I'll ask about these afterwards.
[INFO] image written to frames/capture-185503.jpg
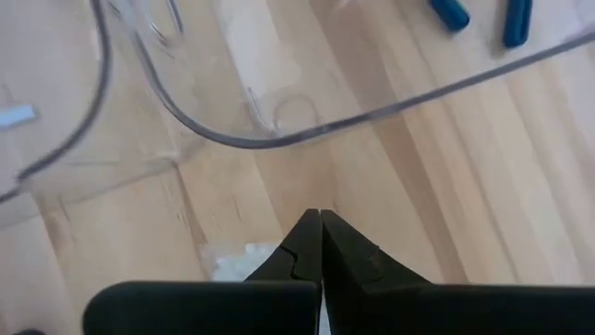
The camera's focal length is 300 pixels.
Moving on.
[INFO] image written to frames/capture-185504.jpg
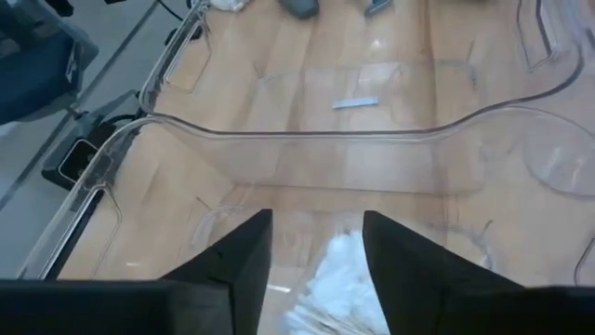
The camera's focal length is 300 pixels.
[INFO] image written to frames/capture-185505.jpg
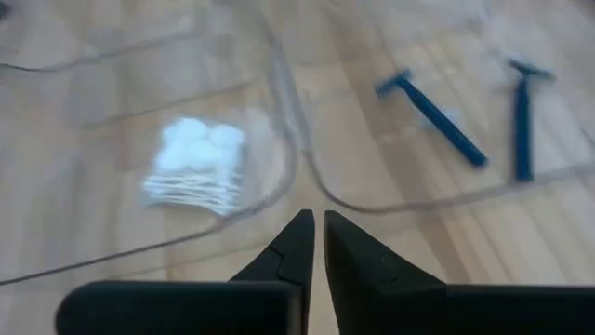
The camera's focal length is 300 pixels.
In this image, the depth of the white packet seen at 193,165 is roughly 26.3 centimeters.
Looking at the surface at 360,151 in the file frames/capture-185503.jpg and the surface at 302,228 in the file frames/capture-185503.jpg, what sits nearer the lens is the surface at 302,228 in the file frames/capture-185503.jpg.
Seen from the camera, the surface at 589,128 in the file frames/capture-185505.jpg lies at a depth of 26.2 centimeters.
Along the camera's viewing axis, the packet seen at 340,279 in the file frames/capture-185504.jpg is 18.6 centimeters out.
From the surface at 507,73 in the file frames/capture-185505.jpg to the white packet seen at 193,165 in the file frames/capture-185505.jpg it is 31.4 centimeters.
